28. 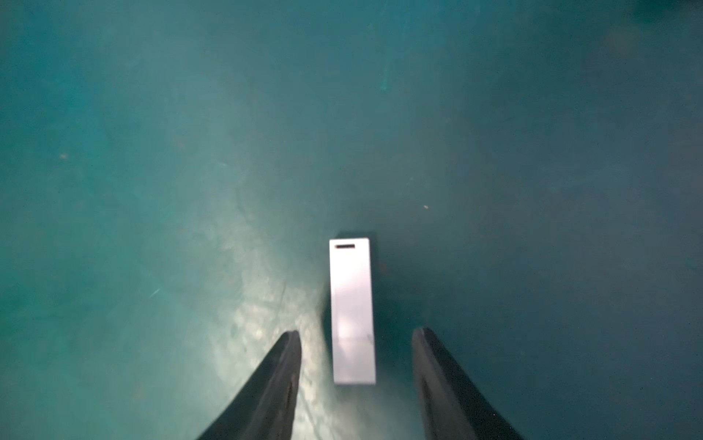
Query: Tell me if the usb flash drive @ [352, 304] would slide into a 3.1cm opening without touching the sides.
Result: yes
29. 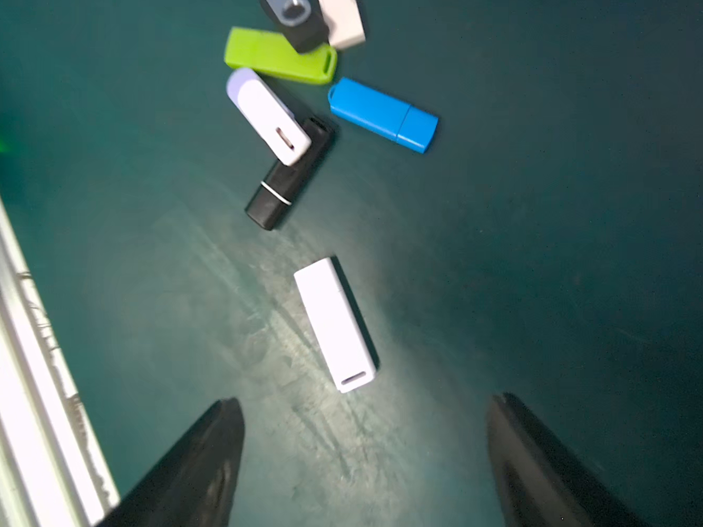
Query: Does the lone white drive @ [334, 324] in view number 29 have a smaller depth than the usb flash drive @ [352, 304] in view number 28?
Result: no
